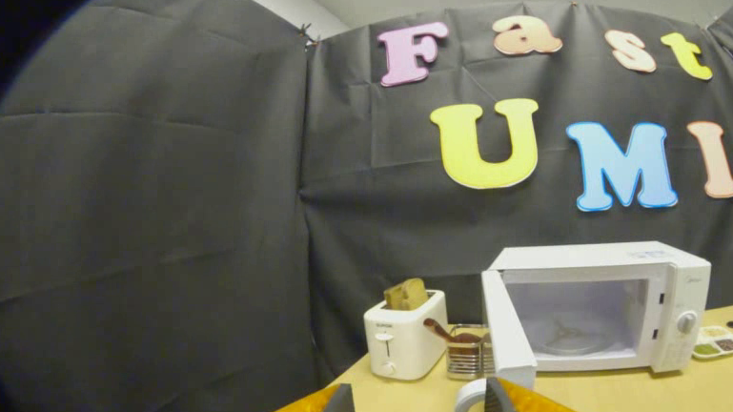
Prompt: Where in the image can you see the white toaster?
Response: [404, 339]

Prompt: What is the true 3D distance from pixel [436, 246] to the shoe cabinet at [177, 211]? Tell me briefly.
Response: I'd need a view that shows the shoe cabinet, and this one doesn't.

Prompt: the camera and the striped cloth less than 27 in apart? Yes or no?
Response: I can't see the striped cloth here.

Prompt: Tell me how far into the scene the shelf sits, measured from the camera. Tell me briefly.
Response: The camera can't see the shelf from here.

